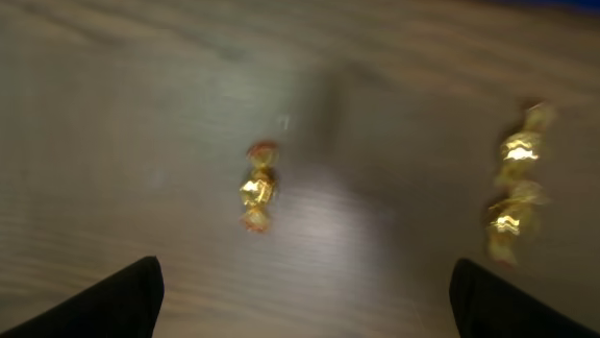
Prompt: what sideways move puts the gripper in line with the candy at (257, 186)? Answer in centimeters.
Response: left 3.7

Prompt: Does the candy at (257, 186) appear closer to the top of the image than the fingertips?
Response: yes

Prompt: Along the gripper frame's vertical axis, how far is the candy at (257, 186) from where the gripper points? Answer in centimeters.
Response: down 5.2

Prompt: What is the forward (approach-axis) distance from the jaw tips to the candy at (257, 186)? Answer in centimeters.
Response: 11.4

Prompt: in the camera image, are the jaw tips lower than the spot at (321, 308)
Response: no

